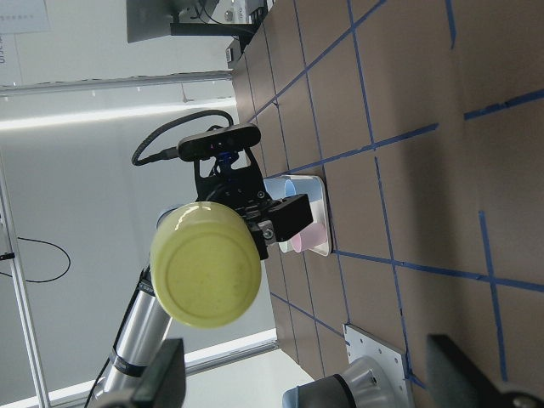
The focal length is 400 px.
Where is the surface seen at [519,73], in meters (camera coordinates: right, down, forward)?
(0.299, -0.159, 0.478)

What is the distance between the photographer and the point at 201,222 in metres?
0.28

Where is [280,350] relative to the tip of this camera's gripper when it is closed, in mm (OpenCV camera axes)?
(18, 629, 1691)

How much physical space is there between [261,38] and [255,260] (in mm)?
1150

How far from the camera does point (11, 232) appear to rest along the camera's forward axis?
1.44 m

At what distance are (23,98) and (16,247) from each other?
0.59 metres

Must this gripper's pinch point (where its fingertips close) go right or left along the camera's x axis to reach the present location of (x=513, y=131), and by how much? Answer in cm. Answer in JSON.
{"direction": "right", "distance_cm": 29.3}

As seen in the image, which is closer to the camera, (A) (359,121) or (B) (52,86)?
(A) (359,121)

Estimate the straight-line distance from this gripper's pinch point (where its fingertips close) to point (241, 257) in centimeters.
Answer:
12.4

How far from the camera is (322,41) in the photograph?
2.997 ft

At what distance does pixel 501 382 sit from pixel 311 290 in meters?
0.71

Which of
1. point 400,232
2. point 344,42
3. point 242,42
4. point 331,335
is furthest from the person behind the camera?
point 242,42

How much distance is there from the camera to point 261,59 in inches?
51.61

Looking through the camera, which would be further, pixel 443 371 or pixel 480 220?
pixel 480 220

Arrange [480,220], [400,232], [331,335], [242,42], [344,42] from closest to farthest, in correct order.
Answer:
[480,220] → [400,232] → [344,42] → [331,335] → [242,42]

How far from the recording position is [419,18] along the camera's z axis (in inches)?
24.34

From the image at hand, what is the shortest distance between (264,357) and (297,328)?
1.574 ft

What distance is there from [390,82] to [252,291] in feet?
1.84

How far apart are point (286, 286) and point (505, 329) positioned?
97.8 cm

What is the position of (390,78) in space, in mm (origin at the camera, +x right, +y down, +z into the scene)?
(209, -225, 708)

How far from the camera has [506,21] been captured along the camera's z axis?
0.48 m

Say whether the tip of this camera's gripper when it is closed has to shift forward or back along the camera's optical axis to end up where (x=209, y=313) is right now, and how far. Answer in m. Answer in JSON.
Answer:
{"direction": "forward", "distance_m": 0.112}

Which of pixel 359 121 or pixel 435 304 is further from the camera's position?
pixel 359 121

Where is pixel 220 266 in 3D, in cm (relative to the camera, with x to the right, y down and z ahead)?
(-3.7, 4.3, 27.5)

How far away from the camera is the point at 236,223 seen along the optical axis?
0.948 feet

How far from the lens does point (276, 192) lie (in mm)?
1216

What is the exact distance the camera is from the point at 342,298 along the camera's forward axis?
105.6cm
